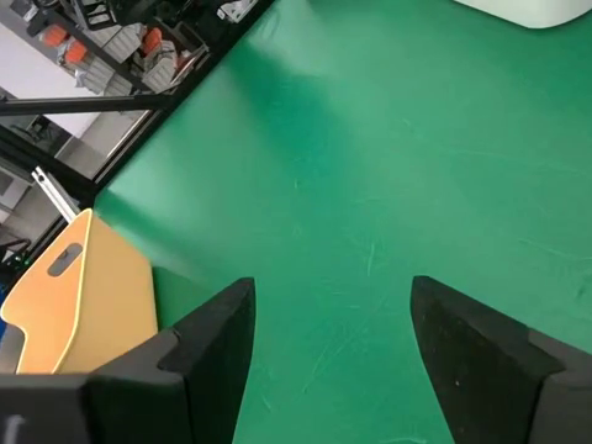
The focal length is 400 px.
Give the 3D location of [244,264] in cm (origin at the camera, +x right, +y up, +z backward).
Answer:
(-3.9, -3.2, -30.0)

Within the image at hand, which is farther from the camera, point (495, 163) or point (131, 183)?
point (131, 183)

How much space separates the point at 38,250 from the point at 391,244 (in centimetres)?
77.9

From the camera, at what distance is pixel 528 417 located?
0.060 metres

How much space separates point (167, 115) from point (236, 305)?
2.170 feet

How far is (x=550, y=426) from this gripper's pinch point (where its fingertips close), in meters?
0.060

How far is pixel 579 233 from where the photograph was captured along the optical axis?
158 mm

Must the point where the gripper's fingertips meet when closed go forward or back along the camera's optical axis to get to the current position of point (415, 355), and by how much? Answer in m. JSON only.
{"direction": "forward", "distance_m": 0.067}

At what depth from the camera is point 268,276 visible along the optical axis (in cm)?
27.4

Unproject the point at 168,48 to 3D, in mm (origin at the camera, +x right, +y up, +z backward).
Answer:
(-213, 288, -659)

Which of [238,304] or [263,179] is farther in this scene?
[263,179]

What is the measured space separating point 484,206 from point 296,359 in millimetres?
126

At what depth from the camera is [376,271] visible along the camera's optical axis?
0.705 ft

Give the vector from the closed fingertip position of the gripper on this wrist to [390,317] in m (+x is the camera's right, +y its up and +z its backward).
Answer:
(0.036, -0.027, -0.086)

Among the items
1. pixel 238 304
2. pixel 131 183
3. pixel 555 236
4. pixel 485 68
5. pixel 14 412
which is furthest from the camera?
pixel 131 183

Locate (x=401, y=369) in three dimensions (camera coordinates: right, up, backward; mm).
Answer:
(47, -66, -177)

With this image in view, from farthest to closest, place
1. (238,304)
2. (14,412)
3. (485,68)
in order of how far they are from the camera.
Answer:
(485,68), (238,304), (14,412)

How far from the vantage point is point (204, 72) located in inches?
25.91

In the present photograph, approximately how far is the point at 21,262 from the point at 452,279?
857 millimetres

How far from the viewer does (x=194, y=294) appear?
1.071 feet

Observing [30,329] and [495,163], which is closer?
[495,163]

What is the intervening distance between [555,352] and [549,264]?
0.369ft

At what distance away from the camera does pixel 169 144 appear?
1.981ft

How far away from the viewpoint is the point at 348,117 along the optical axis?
0.313 m

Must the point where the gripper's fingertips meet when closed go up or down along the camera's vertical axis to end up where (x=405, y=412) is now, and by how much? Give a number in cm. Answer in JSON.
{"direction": "down", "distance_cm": 6.0}

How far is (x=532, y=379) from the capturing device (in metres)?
0.059

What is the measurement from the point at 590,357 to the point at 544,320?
101mm
